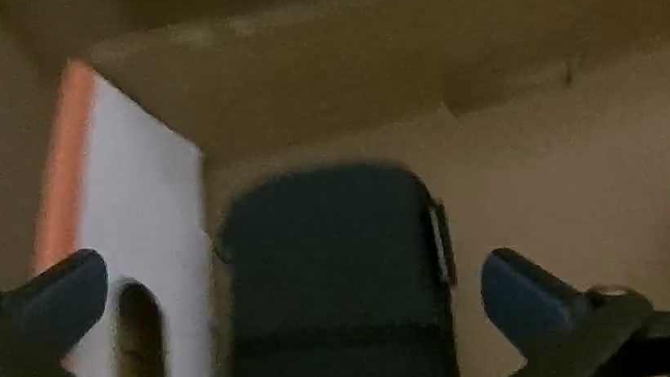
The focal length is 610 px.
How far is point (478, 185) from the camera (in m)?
0.228
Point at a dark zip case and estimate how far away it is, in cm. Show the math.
Pixel: (334, 278)
Opposite edges: (230, 297), (451, 290)
Size in the image = √((451 − 230)² + (297 − 290)²) = 221 px
Actual size ≈ 6.9 cm
Distance = focal length × actual size / size in the image = 610 × 6.9 / 221 = 19.0 cm
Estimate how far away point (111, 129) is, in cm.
20.7
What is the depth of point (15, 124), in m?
0.317
